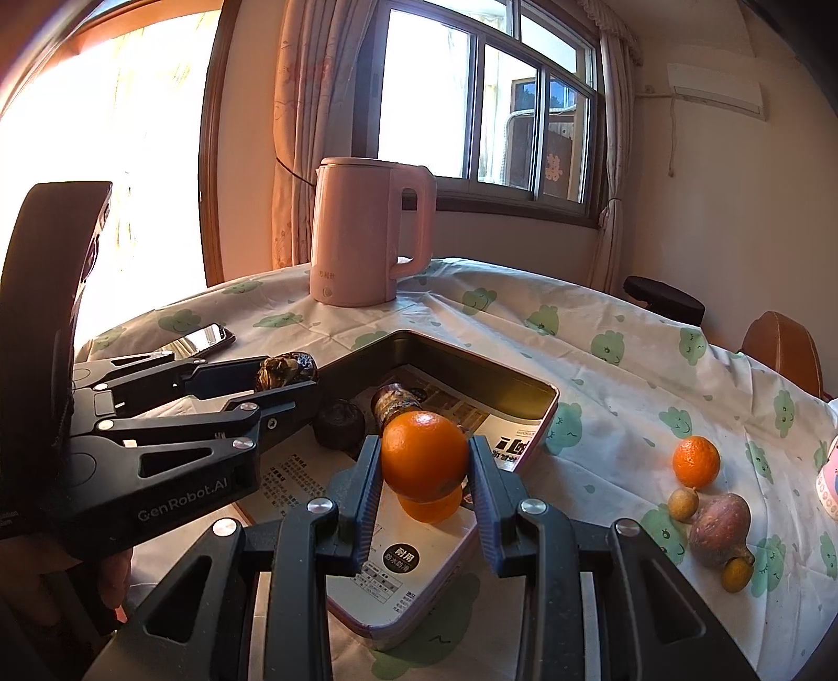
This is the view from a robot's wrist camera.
1. In a list sorted by decreasing x-coordinate, would an object exactly at the image centre come before or after the phone?
Before
2. If the image were flipped top to bottom before planning, on which side, left or right, would the phone appear?
Left
3. Someone ordered these by distance from the lens, farthest first: the pink jug, then the large orange at pixel <423, 448>. Is that wrong or correct?
Correct
4. If the two were slid sideways, each keeping its distance from the camera, until they overlapped in the picture, which of the pink jug or the large orange at pixel <423, 448> would be on top?
The large orange
